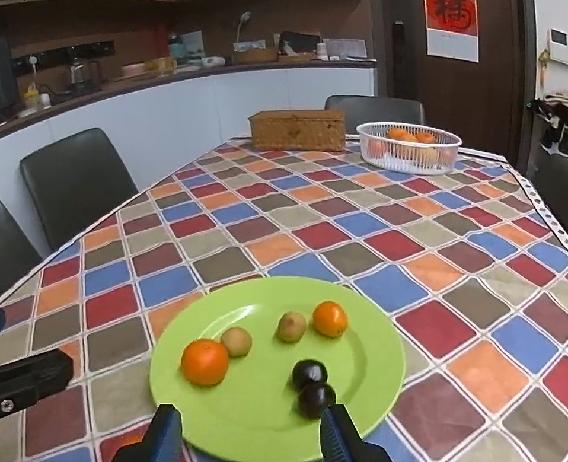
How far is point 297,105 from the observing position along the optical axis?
194.6cm

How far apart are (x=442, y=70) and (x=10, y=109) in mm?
2275

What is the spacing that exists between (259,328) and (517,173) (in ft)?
2.693

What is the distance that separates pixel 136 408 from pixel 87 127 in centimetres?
119.5

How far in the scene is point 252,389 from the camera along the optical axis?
27.6 cm

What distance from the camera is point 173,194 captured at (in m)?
0.737

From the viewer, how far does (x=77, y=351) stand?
12.96 inches

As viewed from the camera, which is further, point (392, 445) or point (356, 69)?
point (356, 69)

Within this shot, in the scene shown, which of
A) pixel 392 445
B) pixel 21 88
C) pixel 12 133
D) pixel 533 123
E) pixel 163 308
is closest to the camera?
pixel 392 445

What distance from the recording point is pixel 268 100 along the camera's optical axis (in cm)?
197.2

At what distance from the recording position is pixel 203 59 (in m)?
2.055

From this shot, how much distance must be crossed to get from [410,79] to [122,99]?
1.680 metres

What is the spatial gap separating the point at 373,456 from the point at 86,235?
647 mm

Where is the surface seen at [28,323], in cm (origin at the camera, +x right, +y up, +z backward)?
(-33.0, -10.3, -37.8)

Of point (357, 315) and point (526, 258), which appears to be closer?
point (357, 315)

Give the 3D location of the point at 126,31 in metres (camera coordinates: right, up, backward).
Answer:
(-0.860, 1.232, -1.791)

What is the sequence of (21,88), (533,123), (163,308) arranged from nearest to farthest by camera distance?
(163,308), (21,88), (533,123)

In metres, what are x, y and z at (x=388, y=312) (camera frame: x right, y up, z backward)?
(0.110, -0.081, -0.364)

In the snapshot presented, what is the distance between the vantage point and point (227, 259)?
0.474 metres

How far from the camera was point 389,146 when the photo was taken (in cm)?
80.5

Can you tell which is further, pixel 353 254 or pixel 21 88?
pixel 21 88

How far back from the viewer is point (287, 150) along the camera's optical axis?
0.982m

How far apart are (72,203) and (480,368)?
3.664ft
